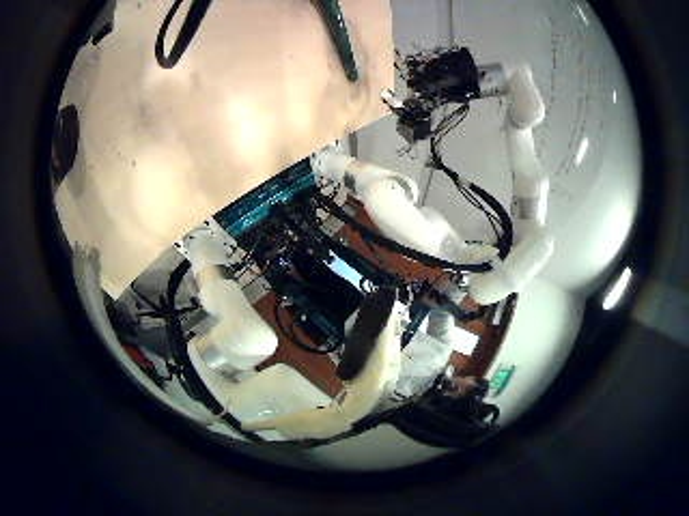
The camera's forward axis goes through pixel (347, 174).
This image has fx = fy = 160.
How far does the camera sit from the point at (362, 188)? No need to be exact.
around 423 mm

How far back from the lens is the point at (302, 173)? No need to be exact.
around 504 mm

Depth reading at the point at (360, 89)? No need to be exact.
around 501 mm

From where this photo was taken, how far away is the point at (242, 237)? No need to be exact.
around 418 mm

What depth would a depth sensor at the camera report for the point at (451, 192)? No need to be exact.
around 1157 mm

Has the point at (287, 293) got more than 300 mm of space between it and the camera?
yes

